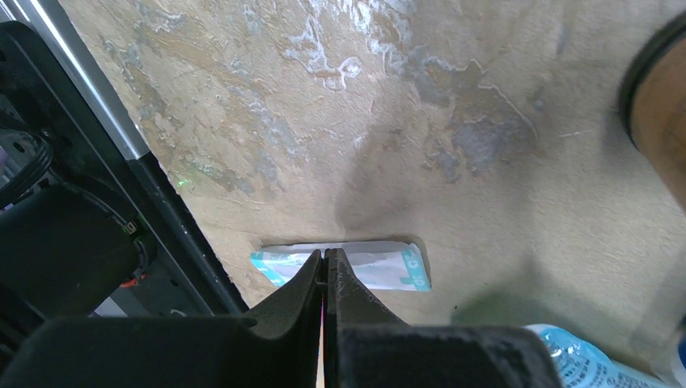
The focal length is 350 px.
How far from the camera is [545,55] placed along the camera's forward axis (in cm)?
9.4

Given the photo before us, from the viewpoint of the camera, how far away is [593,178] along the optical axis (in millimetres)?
109

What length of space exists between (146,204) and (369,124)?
0.446 feet

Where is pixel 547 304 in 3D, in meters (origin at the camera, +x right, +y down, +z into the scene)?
(0.085, 0.045, 0.147)

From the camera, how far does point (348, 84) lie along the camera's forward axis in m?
0.116

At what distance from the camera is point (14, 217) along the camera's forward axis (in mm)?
157

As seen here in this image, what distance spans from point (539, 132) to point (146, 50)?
145 mm

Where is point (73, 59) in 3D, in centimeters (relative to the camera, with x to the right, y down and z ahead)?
(-11.6, -5.8, 14.5)

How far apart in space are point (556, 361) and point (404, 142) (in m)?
0.109

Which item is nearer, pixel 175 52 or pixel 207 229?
pixel 175 52

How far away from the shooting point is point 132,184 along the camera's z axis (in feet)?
0.592

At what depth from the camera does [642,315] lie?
13.4cm

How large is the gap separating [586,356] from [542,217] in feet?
0.205

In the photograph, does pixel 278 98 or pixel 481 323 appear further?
pixel 481 323

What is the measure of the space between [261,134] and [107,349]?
4.61 inches

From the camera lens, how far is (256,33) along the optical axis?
116 mm

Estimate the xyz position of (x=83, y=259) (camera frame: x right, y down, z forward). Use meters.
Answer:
(-0.123, 0.029, 0.160)

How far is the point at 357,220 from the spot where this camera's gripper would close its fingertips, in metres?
0.020

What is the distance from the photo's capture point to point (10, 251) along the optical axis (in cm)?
14.4

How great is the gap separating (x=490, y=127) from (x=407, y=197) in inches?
1.63

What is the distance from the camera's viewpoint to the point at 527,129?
0.107 m

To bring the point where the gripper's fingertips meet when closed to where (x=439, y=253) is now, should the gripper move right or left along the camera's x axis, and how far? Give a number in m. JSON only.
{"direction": "right", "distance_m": 0.047}

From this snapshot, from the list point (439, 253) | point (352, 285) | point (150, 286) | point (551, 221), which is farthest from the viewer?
point (150, 286)

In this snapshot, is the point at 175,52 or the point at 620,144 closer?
the point at 620,144

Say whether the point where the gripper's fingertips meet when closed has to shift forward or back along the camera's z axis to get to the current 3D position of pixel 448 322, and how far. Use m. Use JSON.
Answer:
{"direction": "forward", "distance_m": 0.026}

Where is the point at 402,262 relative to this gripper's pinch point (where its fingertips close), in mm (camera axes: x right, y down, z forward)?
(31, 3, 4)

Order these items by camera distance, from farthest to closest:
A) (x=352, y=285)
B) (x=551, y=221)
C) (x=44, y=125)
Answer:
(x=44, y=125) → (x=551, y=221) → (x=352, y=285)
